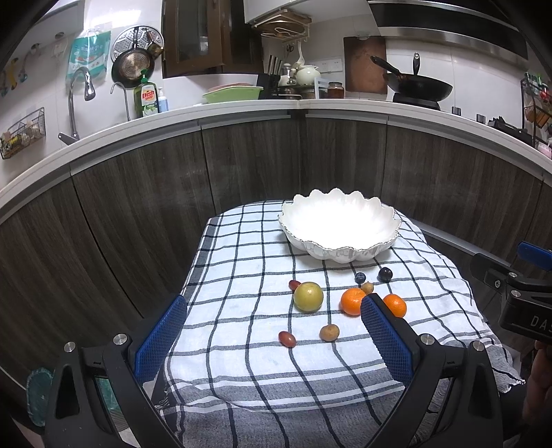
What's the range from the camera to the spot at <214, 234>? No need to be exact. Reply in plain English. Depth: 0.54 m.
Find the distance between the spot at <339, 172> and the camera. No need to be exact. Reply in plain English. That's 0.78 m.
Estimate depth: the spot at <259, 253>. No need to be exact. Reply in plain English. Roughly 0.47 m from the viewpoint.
